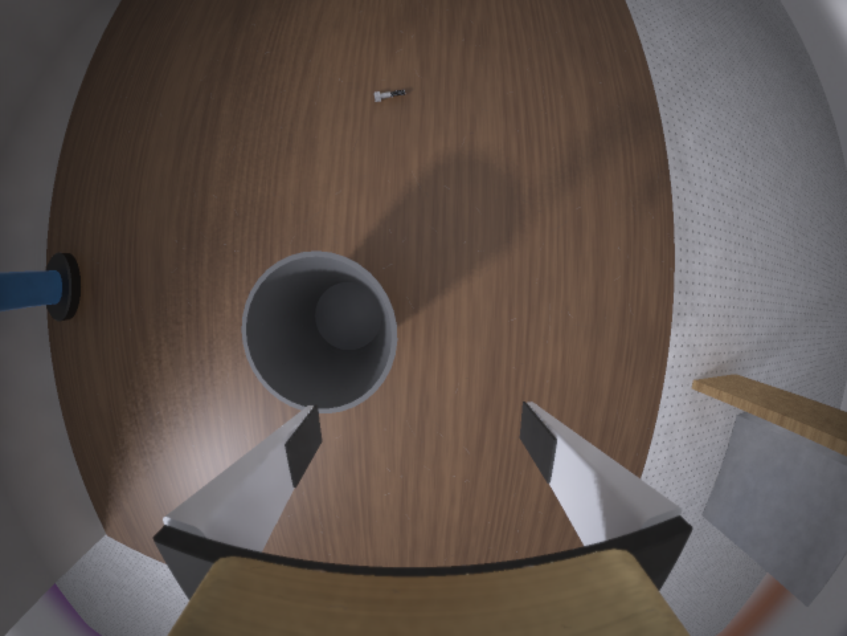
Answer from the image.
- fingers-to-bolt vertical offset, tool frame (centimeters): up: 22.8
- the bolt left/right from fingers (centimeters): left: 2.8
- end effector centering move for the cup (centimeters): left: 8.5 and up: 1.5
